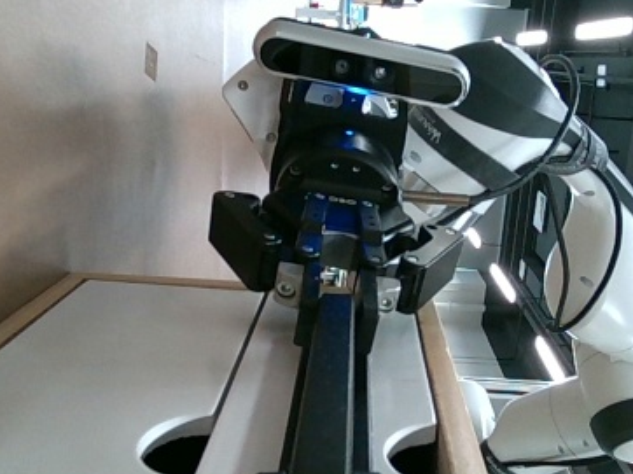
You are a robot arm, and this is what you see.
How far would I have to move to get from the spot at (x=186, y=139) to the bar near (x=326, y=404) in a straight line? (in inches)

Approximately 20.2 in

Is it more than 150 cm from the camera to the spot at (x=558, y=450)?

Nope

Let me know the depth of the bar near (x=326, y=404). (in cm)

Approximately 17.9 cm

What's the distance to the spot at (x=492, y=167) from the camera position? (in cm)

Approximately 45.1 cm

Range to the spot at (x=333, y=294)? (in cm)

Approximately 25.9 cm

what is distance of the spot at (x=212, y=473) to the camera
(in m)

Approximately 0.207 m

